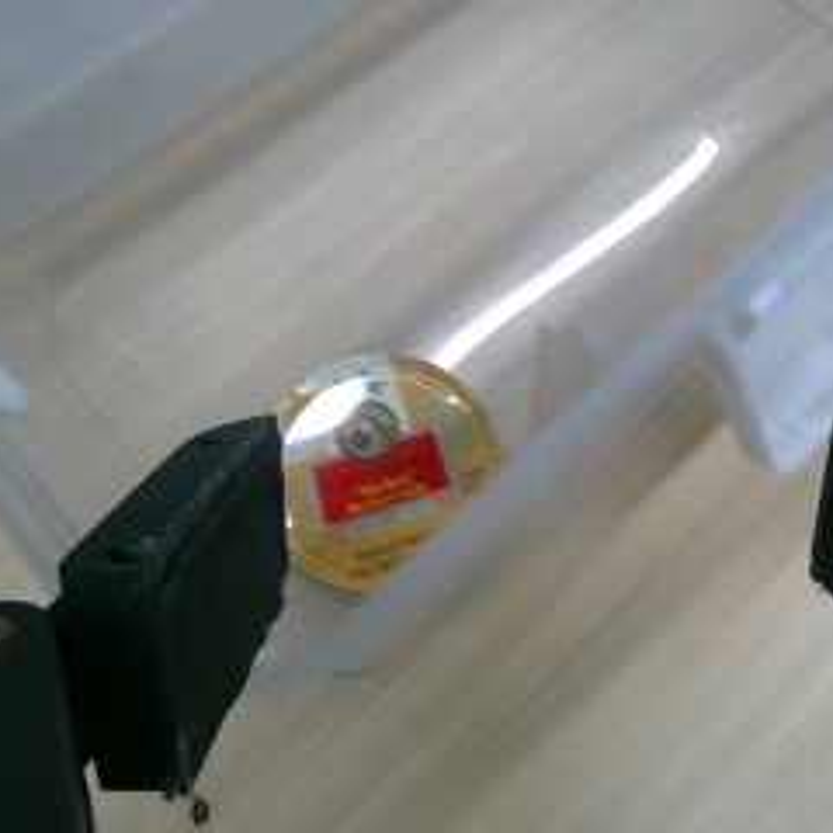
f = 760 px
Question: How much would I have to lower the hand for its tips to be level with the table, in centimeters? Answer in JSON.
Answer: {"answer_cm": 12.3}

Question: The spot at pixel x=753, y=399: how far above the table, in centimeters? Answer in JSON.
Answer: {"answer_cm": 7.2}

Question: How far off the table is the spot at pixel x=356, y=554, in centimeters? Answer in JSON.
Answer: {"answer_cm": 2.6}

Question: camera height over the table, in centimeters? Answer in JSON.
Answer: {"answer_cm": 23.3}

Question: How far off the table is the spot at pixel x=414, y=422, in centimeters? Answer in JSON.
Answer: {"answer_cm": 2.7}

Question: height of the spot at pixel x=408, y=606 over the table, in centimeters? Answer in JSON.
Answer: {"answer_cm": 0.0}

